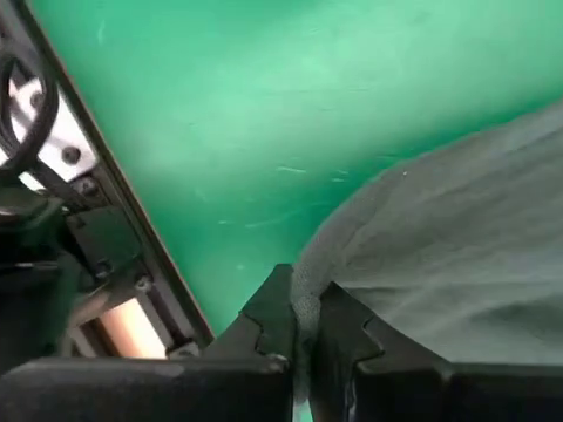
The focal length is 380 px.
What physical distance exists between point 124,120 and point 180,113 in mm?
31

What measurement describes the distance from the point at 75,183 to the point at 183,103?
69 millimetres

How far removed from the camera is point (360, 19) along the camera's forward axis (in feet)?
0.658

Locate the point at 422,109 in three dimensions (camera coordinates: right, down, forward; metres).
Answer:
(0.074, -0.054, 0.208)

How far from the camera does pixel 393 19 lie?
201mm

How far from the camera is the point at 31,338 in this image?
0.252ft

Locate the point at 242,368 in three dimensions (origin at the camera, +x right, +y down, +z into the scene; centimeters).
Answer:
(-0.4, 1.4, 3.4)

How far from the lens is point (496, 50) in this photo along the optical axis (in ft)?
0.676

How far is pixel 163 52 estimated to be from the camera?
0.645ft

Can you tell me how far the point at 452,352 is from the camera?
179 mm

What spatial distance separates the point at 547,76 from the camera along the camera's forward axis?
209mm

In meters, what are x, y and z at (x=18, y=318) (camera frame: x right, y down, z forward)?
(-0.054, 0.022, 0.073)

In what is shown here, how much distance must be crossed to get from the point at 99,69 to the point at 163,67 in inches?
1.38

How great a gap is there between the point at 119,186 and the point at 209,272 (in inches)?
2.68

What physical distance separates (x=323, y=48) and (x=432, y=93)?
0.203 ft

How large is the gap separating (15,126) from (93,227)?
78 millimetres

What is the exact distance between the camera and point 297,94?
8.00 inches

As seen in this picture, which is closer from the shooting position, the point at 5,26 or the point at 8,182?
the point at 8,182

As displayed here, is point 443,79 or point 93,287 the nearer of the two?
point 93,287

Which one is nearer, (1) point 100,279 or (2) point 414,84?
(1) point 100,279

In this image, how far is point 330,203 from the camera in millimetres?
212
